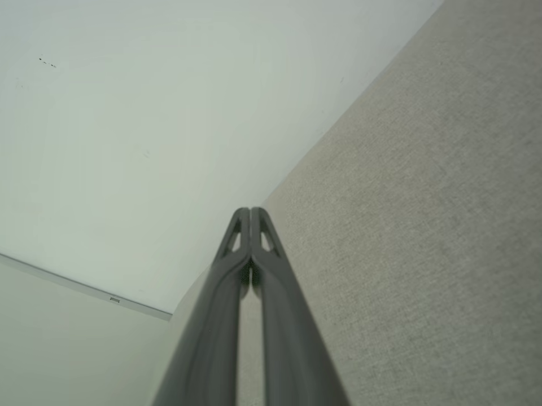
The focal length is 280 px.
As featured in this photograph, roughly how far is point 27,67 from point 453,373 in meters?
0.799

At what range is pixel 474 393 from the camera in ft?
0.464

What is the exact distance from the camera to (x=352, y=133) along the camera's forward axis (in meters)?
0.349

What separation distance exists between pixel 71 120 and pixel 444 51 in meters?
0.697

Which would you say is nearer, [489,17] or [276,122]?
[489,17]

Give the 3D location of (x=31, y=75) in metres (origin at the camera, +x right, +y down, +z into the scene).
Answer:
(-0.505, -0.271, 0.528)

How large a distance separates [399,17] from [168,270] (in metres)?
0.896

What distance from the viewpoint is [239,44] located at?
50.2 cm

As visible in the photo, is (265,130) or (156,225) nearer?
(265,130)

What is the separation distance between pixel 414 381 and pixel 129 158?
681mm

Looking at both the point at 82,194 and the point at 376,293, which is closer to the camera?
the point at 376,293

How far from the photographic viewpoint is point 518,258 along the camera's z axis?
0.150m

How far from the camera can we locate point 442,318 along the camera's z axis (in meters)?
0.167

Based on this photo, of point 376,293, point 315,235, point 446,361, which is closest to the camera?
point 446,361

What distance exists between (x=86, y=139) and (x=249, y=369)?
61.8 centimetres

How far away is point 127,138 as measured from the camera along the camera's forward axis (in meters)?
0.618

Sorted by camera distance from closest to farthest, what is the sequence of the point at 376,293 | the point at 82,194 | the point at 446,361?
the point at 446,361 → the point at 376,293 → the point at 82,194

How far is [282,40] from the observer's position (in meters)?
0.499

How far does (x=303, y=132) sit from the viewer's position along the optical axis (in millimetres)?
609

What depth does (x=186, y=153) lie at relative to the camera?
0.640m

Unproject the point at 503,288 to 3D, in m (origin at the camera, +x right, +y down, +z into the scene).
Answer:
(0.121, 0.045, 0.150)

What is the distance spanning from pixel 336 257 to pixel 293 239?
0.088 meters

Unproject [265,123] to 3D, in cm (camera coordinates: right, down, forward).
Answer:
(-1.2, -17.2, 59.6)
